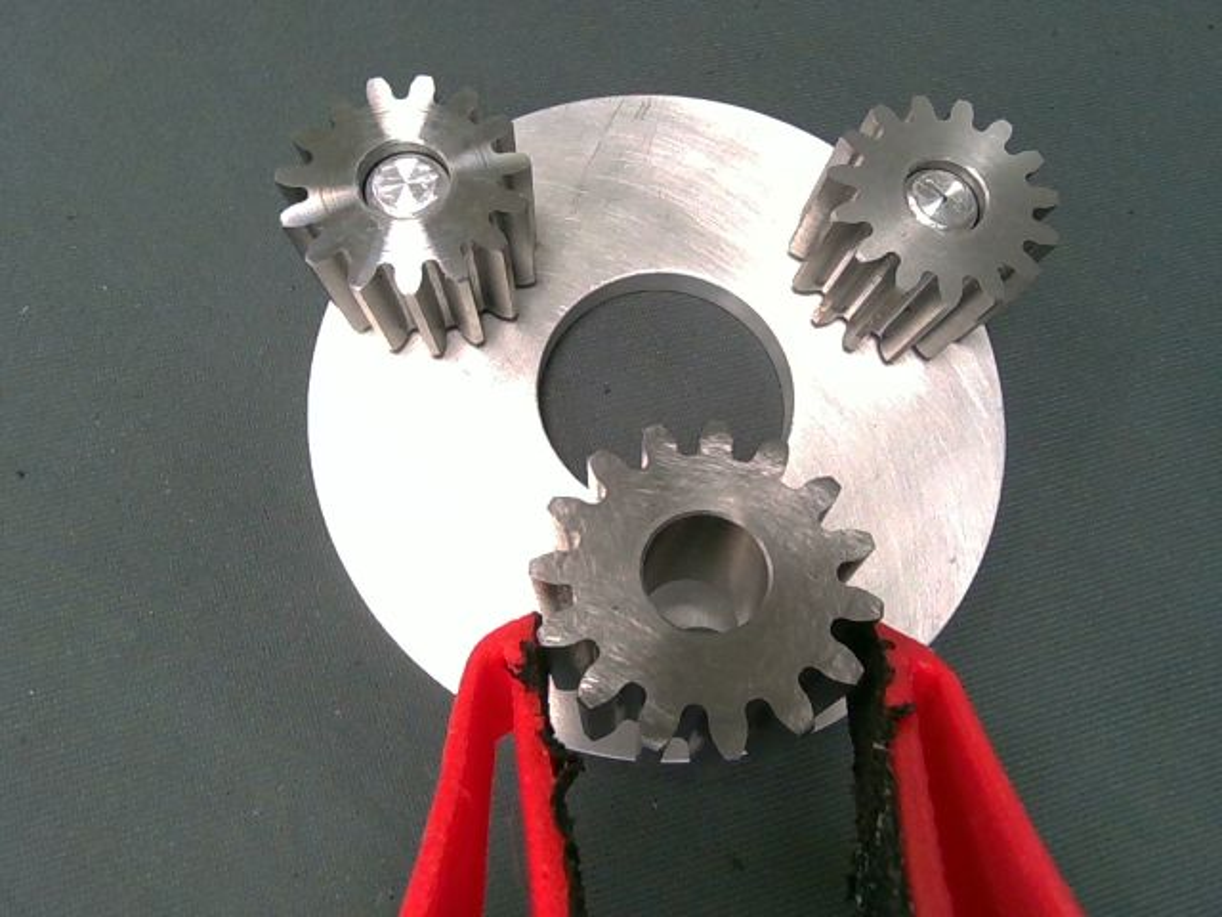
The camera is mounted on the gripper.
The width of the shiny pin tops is 0.5 in.
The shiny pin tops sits 5.4 in from the camera.
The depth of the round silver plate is 5.9 in.
